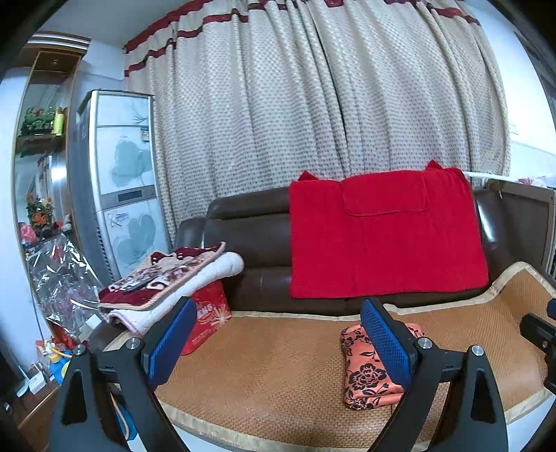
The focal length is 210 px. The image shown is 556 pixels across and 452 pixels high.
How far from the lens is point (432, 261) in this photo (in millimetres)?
667

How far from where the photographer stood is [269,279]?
0.874 m

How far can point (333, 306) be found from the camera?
0.798 metres

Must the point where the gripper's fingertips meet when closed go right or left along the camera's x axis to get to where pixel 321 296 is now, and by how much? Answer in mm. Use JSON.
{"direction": "right", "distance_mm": 170}

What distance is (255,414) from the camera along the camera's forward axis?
0.367m

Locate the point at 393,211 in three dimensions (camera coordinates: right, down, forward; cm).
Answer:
(46.6, -10.9, 76.6)

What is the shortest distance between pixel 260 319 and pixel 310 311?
20.4cm

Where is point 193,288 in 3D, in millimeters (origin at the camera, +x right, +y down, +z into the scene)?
(-259, 153, 613)

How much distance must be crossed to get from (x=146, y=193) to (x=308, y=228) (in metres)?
1.031

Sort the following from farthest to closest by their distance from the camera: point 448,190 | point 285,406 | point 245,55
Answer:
1. point 245,55
2. point 448,190
3. point 285,406

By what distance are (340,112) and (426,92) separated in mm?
517

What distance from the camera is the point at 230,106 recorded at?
1.045 metres

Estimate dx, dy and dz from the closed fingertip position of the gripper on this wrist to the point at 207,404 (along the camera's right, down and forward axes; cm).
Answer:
(-17.6, 37.9, 26.6)

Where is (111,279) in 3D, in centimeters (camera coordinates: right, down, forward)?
(-95.0, 23.1, 94.3)

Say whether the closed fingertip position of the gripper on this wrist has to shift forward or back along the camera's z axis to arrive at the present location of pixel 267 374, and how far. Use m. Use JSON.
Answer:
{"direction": "forward", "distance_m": 0.360}

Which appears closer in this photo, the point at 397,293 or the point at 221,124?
the point at 397,293

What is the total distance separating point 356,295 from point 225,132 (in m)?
1.073

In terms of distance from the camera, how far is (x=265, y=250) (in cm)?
95.3

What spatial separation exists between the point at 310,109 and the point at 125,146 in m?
1.090

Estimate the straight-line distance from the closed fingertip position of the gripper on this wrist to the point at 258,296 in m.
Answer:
0.769

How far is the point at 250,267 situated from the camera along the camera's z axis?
95.0cm

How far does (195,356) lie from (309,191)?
2.592 ft

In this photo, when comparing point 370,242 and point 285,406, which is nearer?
point 285,406

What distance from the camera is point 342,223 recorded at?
839 millimetres

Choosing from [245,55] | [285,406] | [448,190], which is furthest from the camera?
[245,55]

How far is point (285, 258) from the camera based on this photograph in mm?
920
